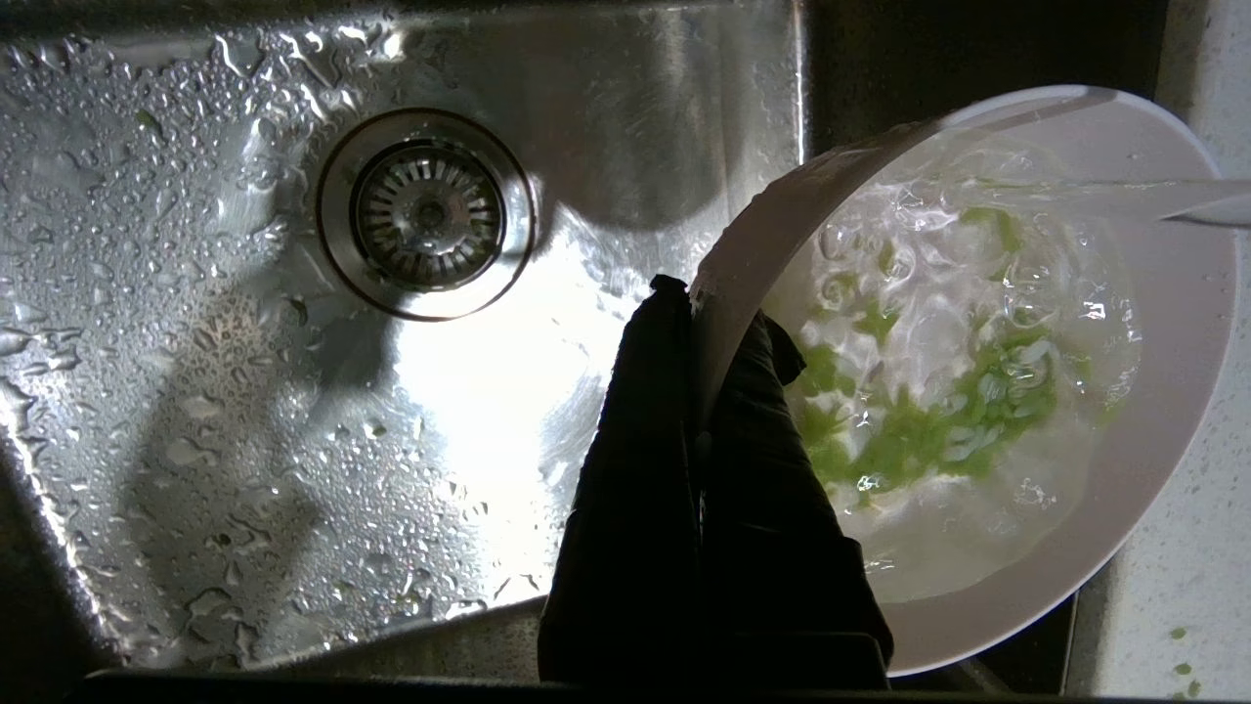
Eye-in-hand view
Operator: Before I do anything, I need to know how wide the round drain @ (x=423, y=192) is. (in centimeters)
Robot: Roughly 11.1 centimeters.
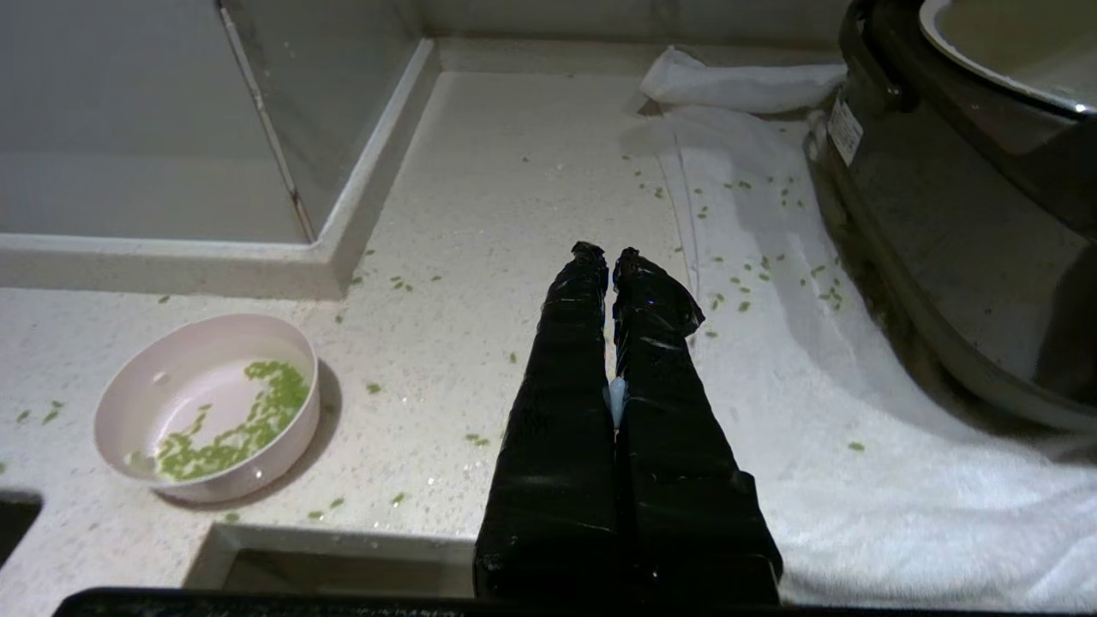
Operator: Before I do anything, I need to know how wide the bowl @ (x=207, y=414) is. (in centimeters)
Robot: Roughly 11.9 centimeters.
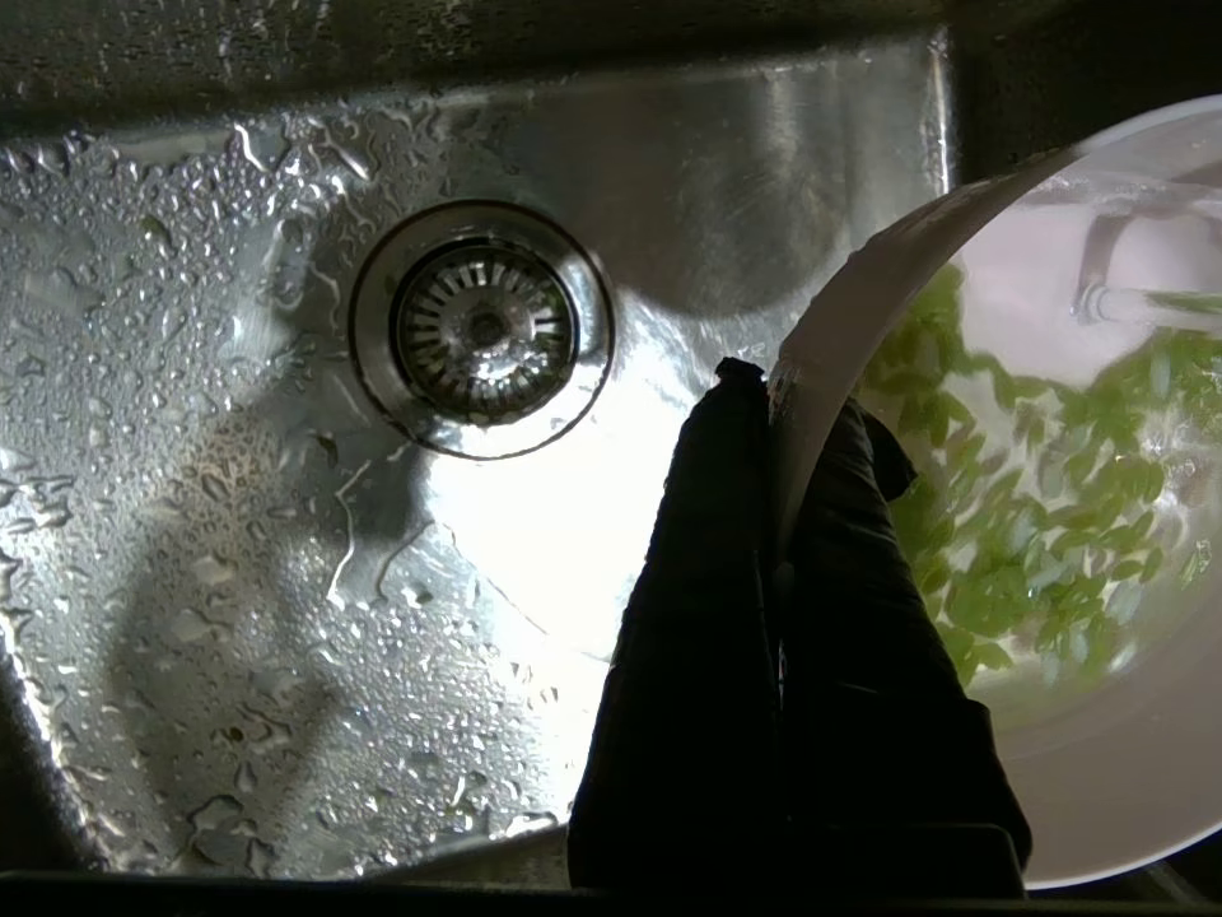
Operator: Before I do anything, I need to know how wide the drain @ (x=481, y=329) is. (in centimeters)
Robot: Roughly 11.1 centimeters.
